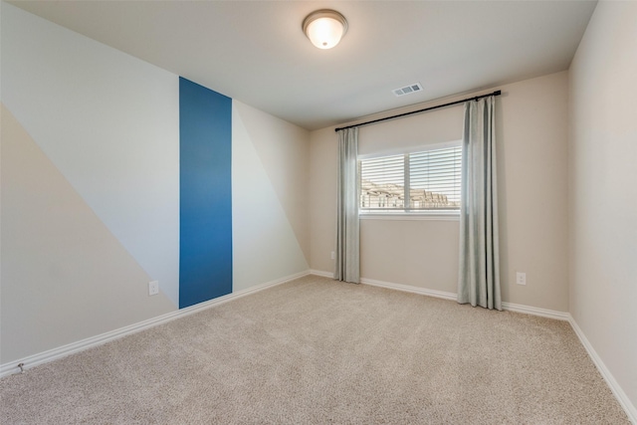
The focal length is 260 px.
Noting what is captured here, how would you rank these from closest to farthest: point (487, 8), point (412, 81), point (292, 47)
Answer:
point (487, 8)
point (292, 47)
point (412, 81)

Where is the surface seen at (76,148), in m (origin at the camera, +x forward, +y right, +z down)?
(1.98, -1.85, -0.49)

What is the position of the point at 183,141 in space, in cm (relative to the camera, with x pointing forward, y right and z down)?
(270, -140, -73)

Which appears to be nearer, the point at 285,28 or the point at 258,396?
the point at 258,396

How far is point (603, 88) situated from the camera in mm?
1658

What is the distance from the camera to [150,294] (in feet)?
7.90

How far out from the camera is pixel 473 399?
1.41 m

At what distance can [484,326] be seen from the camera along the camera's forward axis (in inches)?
91.0

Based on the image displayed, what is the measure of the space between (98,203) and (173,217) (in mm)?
622

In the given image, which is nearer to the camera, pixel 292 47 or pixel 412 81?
pixel 292 47

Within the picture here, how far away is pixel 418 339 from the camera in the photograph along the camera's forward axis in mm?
2084

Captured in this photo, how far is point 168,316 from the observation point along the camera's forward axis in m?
2.53

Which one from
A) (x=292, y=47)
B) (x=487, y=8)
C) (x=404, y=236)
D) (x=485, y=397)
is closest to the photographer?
(x=485, y=397)

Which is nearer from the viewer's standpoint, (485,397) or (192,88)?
(485,397)

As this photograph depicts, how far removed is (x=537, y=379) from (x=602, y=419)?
0.31m

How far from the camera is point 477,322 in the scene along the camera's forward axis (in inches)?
94.4

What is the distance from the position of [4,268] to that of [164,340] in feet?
3.68

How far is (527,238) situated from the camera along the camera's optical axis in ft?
8.68

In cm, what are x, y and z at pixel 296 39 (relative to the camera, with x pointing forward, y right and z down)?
(205, -18, -136)

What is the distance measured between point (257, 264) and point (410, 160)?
2.46 metres

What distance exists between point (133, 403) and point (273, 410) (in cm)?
76

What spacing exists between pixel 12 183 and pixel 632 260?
11.9ft

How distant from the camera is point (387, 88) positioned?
2.87m
